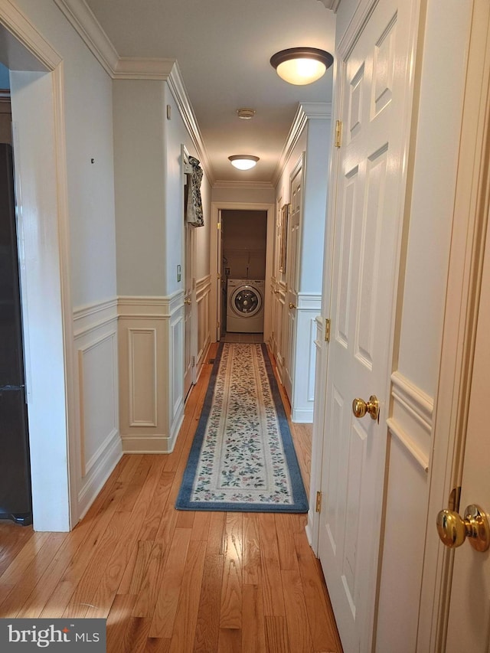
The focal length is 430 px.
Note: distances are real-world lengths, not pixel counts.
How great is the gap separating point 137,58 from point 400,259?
222 centimetres

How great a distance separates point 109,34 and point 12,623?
262cm

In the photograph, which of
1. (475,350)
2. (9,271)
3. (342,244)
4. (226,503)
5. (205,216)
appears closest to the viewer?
(475,350)

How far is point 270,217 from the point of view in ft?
20.5

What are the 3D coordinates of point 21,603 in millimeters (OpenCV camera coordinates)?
(-820, 1019, 1562)

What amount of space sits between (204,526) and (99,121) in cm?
219

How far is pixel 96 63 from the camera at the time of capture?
2.24m

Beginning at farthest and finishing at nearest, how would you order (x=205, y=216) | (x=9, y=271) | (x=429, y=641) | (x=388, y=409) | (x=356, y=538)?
(x=205, y=216), (x=9, y=271), (x=356, y=538), (x=388, y=409), (x=429, y=641)

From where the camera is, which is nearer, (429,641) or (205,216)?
(429,641)

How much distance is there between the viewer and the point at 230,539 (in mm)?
1974

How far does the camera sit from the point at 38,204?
5.90 ft

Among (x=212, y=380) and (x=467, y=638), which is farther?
(x=212, y=380)

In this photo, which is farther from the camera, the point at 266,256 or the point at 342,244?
the point at 266,256

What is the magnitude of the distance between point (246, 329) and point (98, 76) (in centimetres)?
551

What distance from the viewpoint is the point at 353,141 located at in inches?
56.1

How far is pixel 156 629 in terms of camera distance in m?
1.47

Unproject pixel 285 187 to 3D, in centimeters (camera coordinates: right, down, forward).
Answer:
(45, -153, 468)

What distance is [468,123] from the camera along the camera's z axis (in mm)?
607

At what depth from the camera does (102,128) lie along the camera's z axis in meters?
2.39

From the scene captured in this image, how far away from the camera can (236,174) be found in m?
5.73

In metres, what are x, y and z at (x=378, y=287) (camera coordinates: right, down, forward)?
(0.36, -0.10, 1.13)

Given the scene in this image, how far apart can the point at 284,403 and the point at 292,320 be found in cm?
76

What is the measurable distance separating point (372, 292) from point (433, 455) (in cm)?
57
